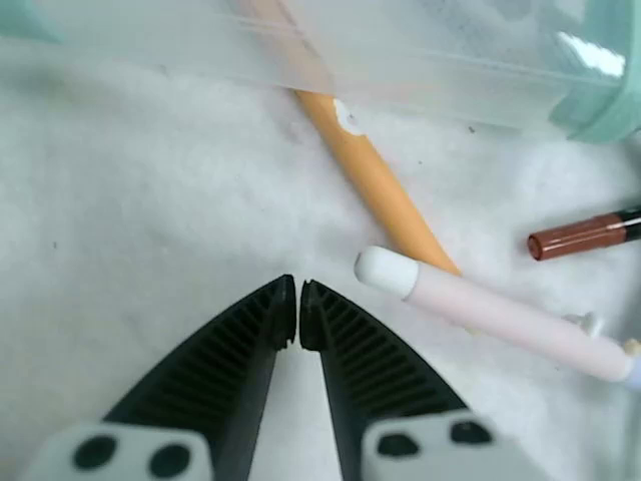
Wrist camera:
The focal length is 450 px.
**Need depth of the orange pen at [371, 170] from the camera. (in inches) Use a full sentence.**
The range from the camera to the orange pen at [371, 170] is 6.1 in.

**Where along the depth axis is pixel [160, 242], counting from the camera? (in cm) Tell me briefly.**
Pixel [160, 242] has a depth from the camera of 16.1 cm.

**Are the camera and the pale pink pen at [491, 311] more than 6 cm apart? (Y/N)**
Y

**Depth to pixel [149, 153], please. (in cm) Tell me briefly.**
Pixel [149, 153] appears at a camera distance of 16.2 cm.

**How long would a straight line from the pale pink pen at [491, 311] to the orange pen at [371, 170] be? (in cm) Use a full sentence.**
The pale pink pen at [491, 311] and the orange pen at [371, 170] sit about 6.0 cm from each other.

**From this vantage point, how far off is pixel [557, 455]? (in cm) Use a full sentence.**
Relative to the camera, pixel [557, 455] sits at a depth of 16.7 cm.

